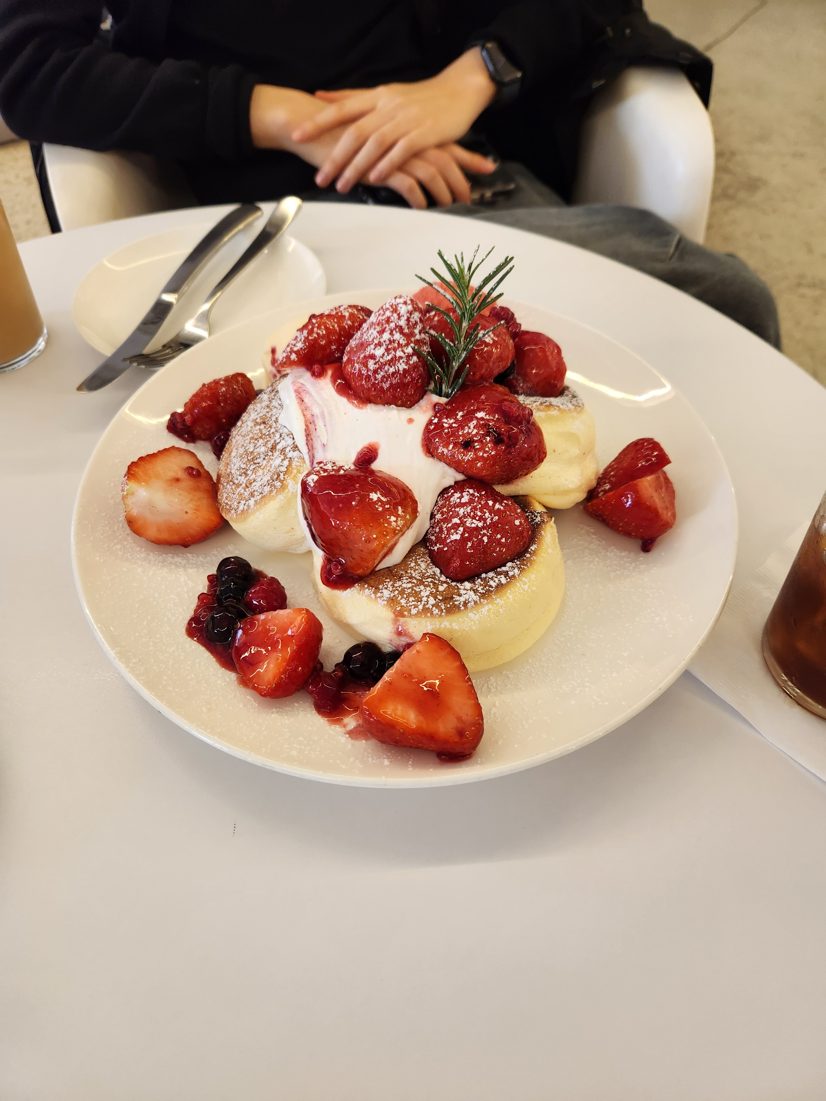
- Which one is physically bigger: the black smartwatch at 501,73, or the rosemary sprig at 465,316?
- Larger one: the rosemary sprig.
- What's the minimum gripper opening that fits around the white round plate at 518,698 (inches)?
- About 10.6 in across.
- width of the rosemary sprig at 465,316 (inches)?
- About 1.3 in.
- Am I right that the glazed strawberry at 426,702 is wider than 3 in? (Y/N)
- N
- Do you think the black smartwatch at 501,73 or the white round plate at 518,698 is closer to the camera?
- Pretty sure it's the white round plate.
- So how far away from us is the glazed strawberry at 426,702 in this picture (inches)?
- I'd estimate 14.0 in.
